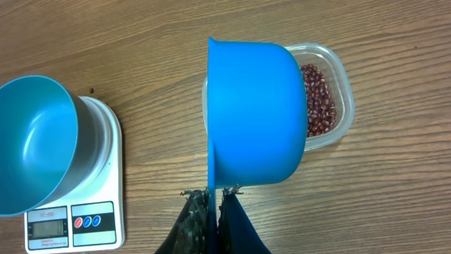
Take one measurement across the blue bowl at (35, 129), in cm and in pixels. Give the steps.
Physical span: about 16.3 cm
Edge pixels: (34, 76), (34, 207)
Apparent span = 207 - 76 = 131 px
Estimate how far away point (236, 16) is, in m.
0.396
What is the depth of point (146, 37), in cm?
42.2
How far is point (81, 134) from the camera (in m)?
0.287
